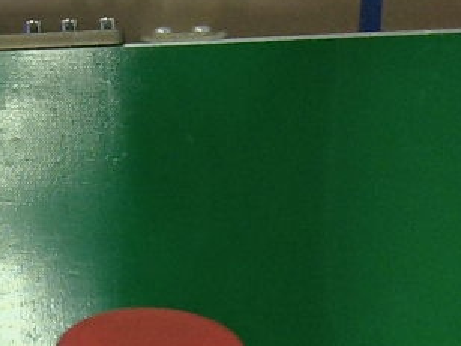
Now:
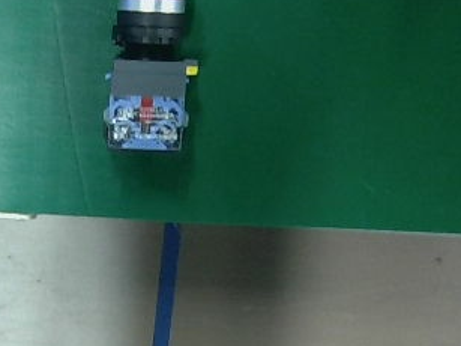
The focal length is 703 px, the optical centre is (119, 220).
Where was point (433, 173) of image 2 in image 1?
out of view
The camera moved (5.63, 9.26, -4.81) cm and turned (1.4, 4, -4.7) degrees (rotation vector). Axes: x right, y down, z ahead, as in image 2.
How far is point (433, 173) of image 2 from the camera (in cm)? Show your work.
Same point in image 1: out of view, so can't triangulate
Depth by eye ≈ 34.8 cm
